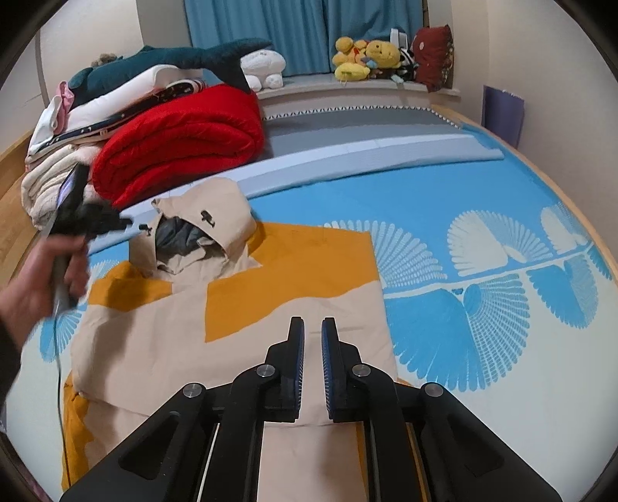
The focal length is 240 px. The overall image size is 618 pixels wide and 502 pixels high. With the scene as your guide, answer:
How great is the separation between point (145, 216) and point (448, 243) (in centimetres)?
68.1

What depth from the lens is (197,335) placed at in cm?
28.1

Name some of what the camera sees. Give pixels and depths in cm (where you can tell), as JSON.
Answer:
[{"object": "blue patterned bed", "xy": [482, 185], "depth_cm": 45.1}, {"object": "plush shark", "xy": [185, 58]}, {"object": "folded red quilt", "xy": [181, 142], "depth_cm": 49.4}, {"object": "pale blue padded strip", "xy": [367, 154], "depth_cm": 55.3}]

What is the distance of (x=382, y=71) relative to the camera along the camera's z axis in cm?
83.8

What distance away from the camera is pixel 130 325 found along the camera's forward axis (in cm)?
29.1

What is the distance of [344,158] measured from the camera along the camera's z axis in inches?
21.54

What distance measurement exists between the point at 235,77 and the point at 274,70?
350 millimetres

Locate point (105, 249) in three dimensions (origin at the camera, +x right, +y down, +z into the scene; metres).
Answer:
(-0.568, -0.035, 0.483)

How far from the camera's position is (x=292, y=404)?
64mm

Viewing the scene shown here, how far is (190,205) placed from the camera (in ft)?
1.344

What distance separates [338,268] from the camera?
33.1 centimetres

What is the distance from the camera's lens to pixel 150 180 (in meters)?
0.544

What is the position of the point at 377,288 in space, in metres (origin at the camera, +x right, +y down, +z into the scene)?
(0.083, 0.032, 0.285)

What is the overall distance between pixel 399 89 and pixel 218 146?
86.3 cm

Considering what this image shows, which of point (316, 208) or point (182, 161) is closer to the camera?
point (316, 208)

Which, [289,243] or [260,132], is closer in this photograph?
[289,243]

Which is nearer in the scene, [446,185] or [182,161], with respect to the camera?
[446,185]

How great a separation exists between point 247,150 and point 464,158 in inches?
23.55
